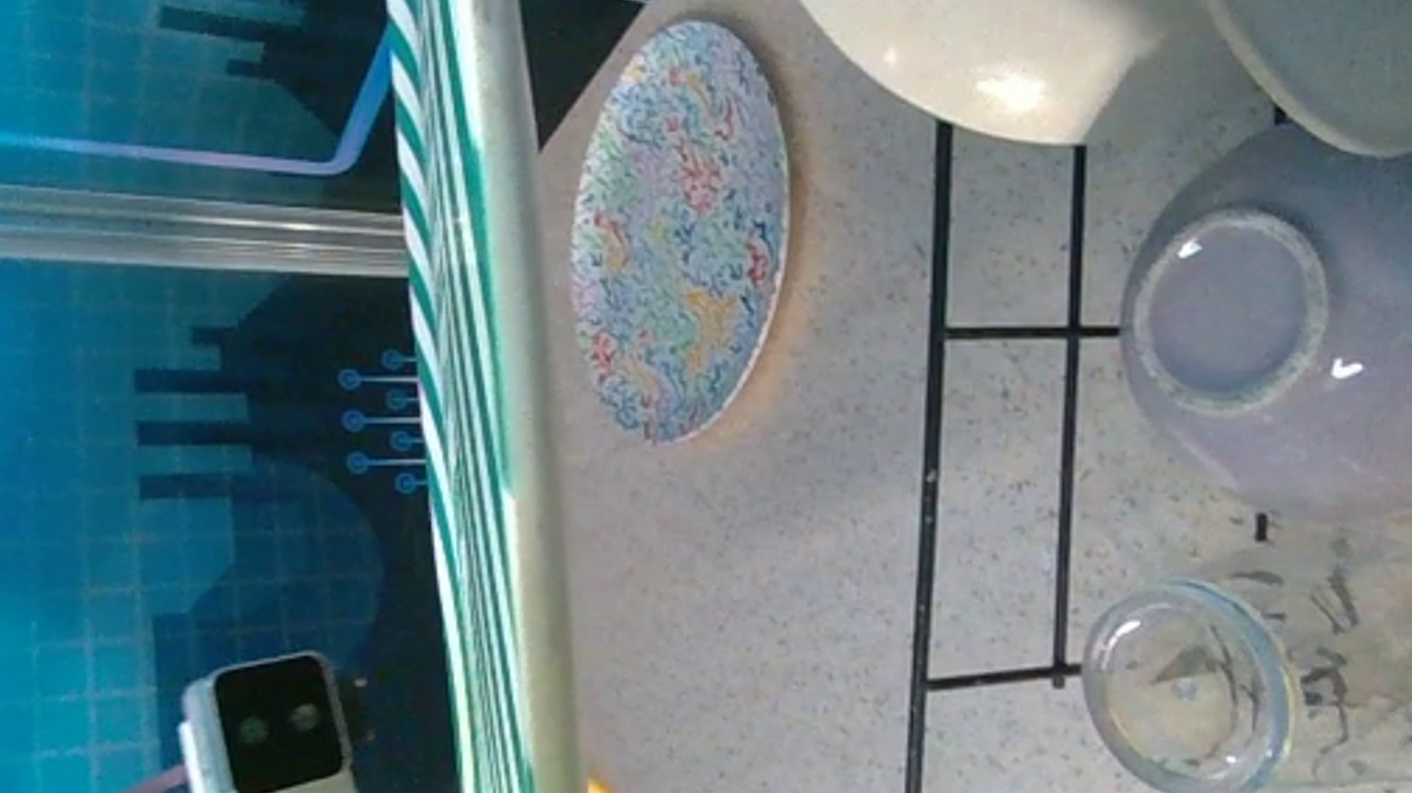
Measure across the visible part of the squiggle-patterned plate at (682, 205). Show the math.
Actual size ≈ 25.0 cm
Opposite edges: (666, 442), (693, 22)
Size in pixels = sqrt((693 - 666)^2 + (442 - 22)^2) = 421 px
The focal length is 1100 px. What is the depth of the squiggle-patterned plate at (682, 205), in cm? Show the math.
Distance = focal length * actual size / size in pixels = 1100 * 25.0 / 421 = 65.3 cm
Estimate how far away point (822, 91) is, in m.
0.555
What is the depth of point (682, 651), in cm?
69.5
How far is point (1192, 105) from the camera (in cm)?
31.1
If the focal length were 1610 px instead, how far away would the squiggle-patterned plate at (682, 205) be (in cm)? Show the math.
Distance = focal length * actual size / size in pixels = 1610 * 25.0 / 421 = 95.6 cm
